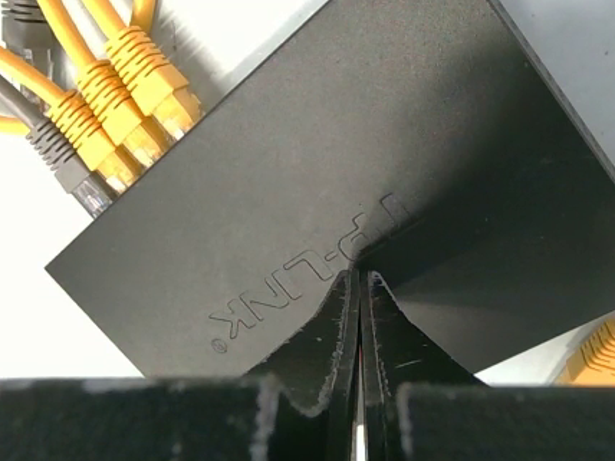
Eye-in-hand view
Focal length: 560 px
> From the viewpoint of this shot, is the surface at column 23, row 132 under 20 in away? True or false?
True
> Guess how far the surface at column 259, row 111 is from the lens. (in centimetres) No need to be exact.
14
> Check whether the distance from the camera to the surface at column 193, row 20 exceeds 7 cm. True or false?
True
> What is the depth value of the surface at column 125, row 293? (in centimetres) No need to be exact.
18
